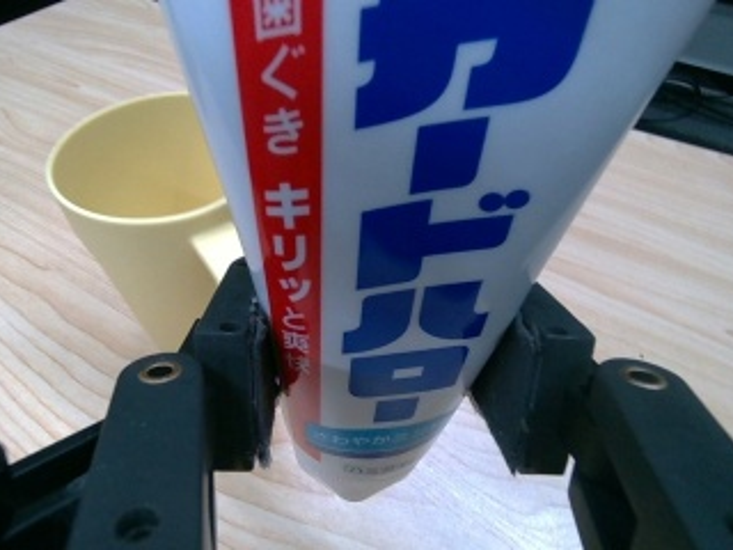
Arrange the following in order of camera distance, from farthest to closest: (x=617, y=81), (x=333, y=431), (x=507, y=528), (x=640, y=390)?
(x=507, y=528) > (x=333, y=431) > (x=640, y=390) > (x=617, y=81)

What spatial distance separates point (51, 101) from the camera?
1.310ft

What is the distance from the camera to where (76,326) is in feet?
0.827

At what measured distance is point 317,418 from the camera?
0.087 metres

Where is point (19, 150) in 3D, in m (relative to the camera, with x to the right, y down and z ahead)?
(-0.260, -0.094, 0.353)

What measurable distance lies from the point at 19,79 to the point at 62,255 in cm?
25.5

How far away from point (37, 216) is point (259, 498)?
23.7 centimetres

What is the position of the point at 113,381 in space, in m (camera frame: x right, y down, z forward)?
(-0.122, 0.052, 0.232)

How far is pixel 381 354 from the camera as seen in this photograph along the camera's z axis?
2.84 inches

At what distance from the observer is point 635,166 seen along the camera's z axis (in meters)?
0.364

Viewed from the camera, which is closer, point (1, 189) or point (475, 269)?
point (475, 269)

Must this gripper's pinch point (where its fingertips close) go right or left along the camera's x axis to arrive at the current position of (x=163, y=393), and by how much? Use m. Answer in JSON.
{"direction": "left", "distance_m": 0.027}

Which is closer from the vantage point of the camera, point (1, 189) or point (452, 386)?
point (452, 386)

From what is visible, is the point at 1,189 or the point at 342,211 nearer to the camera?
the point at 342,211

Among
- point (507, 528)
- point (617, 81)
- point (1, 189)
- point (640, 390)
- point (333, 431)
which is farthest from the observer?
point (1, 189)

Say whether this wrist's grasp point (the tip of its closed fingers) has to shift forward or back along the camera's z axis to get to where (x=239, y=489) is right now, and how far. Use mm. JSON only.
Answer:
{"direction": "forward", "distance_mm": 90}

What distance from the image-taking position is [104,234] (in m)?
0.163

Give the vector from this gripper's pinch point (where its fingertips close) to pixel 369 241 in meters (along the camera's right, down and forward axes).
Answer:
(0.000, -0.010, -0.058)

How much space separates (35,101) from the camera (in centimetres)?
39.9

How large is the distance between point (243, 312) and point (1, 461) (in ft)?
0.119

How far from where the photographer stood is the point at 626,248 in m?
0.307

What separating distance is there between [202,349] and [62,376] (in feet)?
0.676

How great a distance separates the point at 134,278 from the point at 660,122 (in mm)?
1899

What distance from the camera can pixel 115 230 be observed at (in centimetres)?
16.0

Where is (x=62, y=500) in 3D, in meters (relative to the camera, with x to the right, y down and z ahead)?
(-0.039, 0.029, 0.061)

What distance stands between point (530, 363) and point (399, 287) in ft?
0.095

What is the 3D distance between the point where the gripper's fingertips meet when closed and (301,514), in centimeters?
12.6
